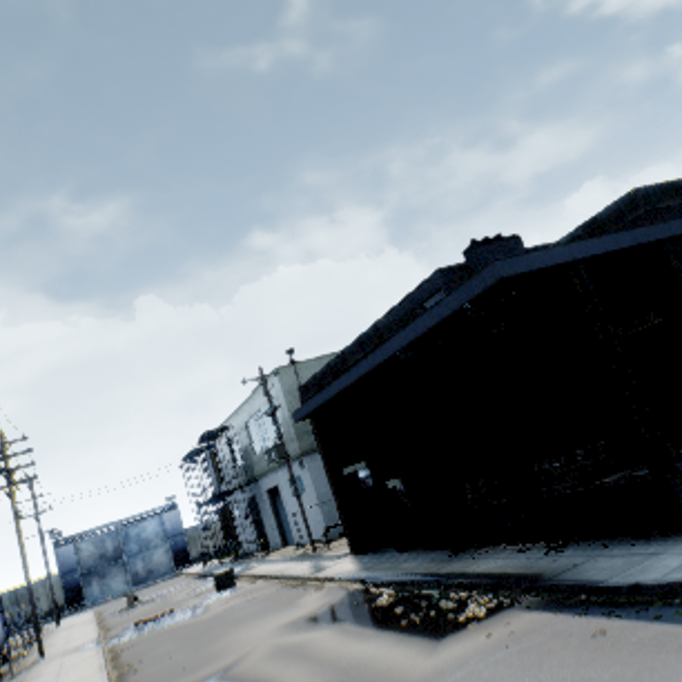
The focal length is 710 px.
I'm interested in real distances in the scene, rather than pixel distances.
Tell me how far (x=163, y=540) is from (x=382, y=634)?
59535 mm

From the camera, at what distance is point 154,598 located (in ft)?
156

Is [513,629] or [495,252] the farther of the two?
[495,252]

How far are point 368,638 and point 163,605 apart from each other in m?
28.2

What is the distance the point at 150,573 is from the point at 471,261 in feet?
181

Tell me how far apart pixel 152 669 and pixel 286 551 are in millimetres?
25447

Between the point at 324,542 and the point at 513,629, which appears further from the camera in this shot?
the point at 324,542

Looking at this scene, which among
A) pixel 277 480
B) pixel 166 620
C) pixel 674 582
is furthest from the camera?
pixel 277 480

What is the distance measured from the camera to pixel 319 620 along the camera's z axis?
757 inches

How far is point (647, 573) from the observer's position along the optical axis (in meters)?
12.0

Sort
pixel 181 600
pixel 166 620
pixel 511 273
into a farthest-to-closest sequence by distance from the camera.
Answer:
pixel 181 600 > pixel 166 620 > pixel 511 273

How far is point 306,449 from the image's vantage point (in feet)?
135

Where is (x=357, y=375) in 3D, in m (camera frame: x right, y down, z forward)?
(0.48, 0.95, 22.01)

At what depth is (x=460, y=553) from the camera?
68.2 ft

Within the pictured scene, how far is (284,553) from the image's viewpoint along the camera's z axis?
1750 inches

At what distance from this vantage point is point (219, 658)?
1879 cm

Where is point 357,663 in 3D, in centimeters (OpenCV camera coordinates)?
(28, 571, 1363)

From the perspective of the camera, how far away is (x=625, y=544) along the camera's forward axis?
1465 cm

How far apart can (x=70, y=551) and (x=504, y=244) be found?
186 feet

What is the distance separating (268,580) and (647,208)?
24.1 meters

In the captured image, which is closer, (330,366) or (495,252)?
(495,252)

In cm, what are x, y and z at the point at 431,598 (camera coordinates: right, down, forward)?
(203, 577, 1713)

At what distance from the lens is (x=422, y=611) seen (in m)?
16.0
